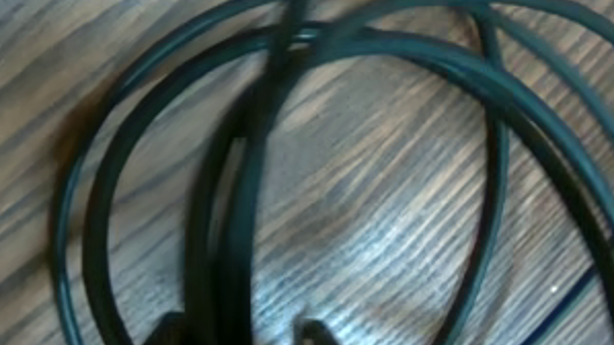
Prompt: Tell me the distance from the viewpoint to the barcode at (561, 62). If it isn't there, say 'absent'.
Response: absent

Prompt: Where in the image do you see a coil, and how far from the camera (in cm)? If it isn't there, say 'absent'.
Response: (495, 155), 17.8 centimeters

